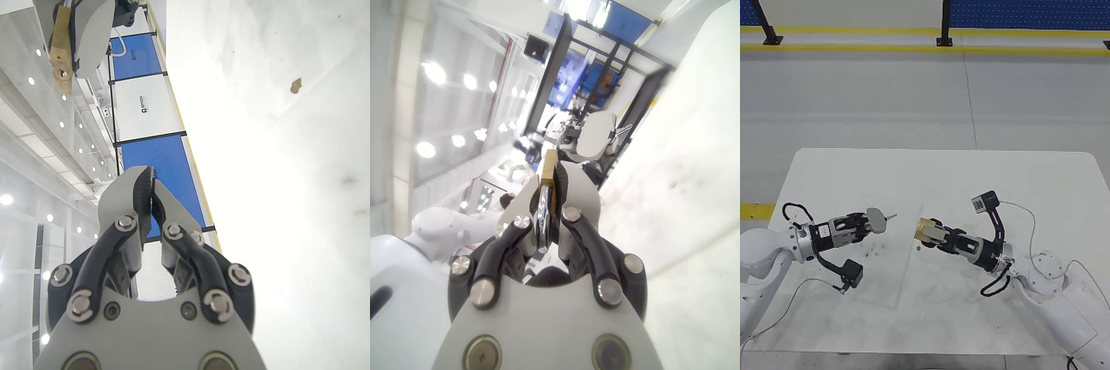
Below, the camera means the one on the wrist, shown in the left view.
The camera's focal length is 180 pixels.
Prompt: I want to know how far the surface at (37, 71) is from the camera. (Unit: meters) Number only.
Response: 3.98

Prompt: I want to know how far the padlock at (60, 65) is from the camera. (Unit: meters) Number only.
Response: 0.10

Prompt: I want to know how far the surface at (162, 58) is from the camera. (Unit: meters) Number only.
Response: 3.39

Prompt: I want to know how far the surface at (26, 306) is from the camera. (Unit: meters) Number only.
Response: 3.16

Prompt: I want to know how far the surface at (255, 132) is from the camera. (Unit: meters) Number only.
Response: 0.25

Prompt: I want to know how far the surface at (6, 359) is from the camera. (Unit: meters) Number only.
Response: 2.50

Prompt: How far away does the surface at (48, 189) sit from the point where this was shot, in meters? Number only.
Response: 4.48

